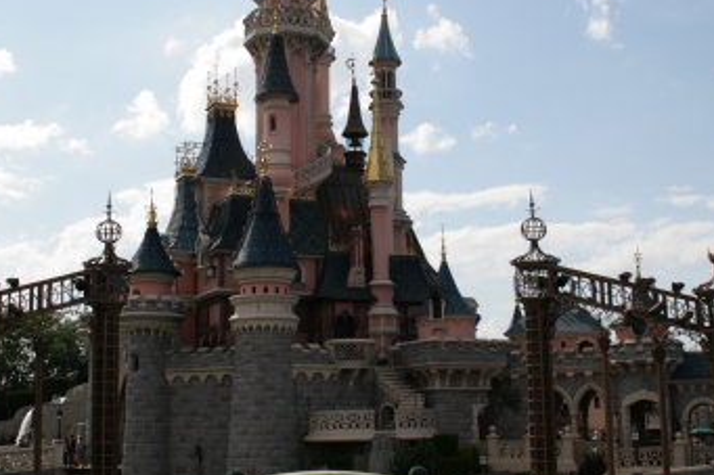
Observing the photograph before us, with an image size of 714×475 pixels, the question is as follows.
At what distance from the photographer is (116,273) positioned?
2679 cm

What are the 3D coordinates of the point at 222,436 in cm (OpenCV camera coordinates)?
(-510, 755, 4313)

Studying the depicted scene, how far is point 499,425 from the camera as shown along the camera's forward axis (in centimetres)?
4398

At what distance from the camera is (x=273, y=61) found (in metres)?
48.1

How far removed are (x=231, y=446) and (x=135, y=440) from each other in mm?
5382

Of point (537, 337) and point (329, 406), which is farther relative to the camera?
point (329, 406)

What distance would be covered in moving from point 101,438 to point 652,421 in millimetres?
42845

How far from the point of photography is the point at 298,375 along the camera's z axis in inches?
1685

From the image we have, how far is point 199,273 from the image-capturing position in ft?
159

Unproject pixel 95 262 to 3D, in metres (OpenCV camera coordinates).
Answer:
(-6.19, 0.59, 26.62)

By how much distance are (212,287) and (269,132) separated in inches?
274

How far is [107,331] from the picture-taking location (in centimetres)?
2664

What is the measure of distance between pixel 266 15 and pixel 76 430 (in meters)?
27.7

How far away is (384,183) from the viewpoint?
45.9 m

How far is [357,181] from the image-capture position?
5053 cm

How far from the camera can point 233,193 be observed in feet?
158

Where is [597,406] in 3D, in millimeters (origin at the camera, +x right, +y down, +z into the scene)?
(13714, 9639, 64649)

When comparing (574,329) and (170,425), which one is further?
(574,329)

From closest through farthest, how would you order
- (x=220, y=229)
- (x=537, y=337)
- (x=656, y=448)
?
1. (x=537, y=337)
2. (x=656, y=448)
3. (x=220, y=229)

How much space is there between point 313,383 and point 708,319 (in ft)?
66.5

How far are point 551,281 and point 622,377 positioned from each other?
18.8m

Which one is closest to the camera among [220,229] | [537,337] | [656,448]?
[537,337]
